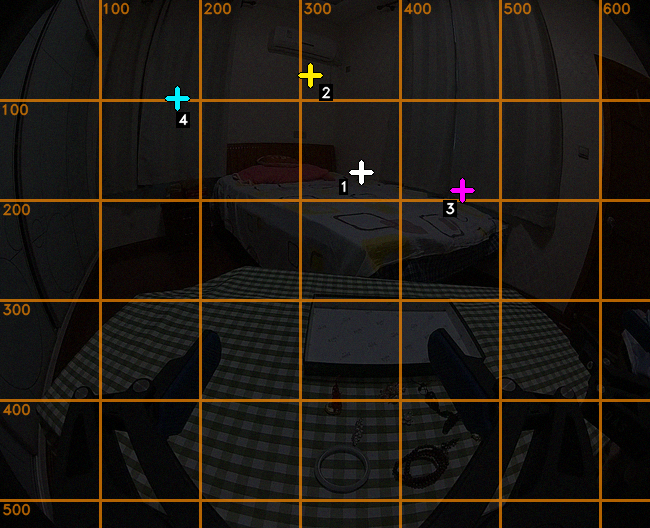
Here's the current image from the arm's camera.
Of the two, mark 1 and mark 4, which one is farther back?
Mark 1, I'd say.
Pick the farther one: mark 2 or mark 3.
Mark 2 is further.
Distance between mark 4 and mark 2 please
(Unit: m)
They're about 1.58 meters apart.
